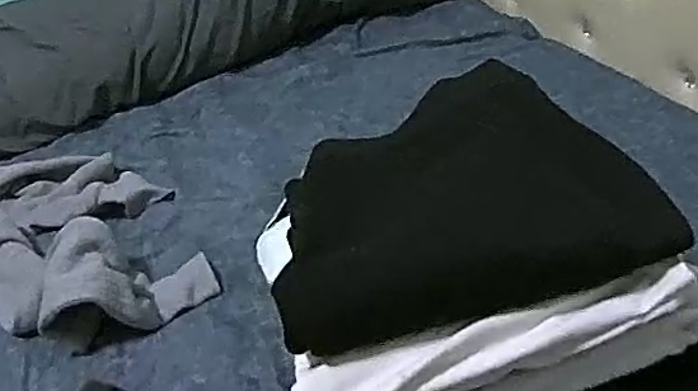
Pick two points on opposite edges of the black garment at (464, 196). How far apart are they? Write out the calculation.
Real size ≈ 21.2 cm
Edges: (291, 246), (622, 151)
Apparent size = √((622 − 291)² + (246 − 151)²) = 344 px
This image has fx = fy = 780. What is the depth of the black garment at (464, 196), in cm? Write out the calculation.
Distance = focal length × real size / apparent size = 780 × 21.2 / 344 = 48.1 cm
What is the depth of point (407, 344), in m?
0.426
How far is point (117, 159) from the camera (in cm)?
103.6
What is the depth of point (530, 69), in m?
0.997
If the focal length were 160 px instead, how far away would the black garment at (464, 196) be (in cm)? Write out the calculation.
Distance = focal length × real size / apparent size = 160 × 21.2 / 344 = 9.9 cm
